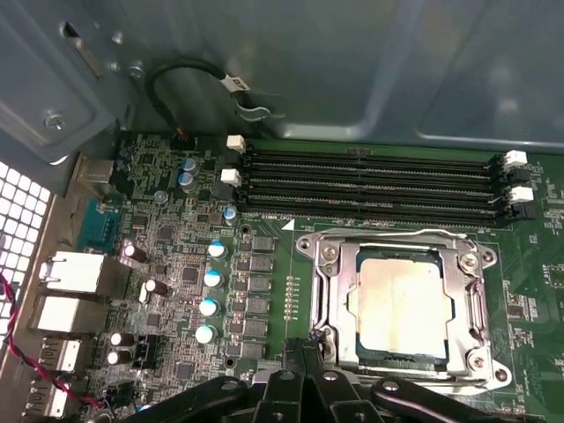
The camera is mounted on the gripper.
Q1. Could you estimate how far the cpu located at (402, 304) is from the camera in cm? Reply in plain English.
A1. Roughly 16.6 cm from the viewpoint.

Q2. Range to the point at (433, 314) in cm? Reply in plain English.
A2. 16.4 cm.

Q3. How far from the camera would you say the point at (346, 303) is in cm? Reply in plain English.
A3. 16.9 cm.

Q4. Can you tell how far the point at (434, 385) is from the camera in cm? Reply in plain English.
A4. 15.8 cm or so.

Q5. Can you tell if the point at (493, 233) is more than 50 cm away from the camera? Answer yes or no.
A5. No

Q6. The point at (318, 232) is how far from the camera in cm? Reply in plain English.
A6. Close to 18.6 cm.

Q7. distance camera the point at (218, 107)
Answer in cm. Reply in plain English.
A7. Depth: 18.6 cm.

Q8. Please give distance of the point at (433, 314) from the cpu located at (402, 304). Answer in cm. Reply in plain English.
A8. Roughly 1.5 cm.

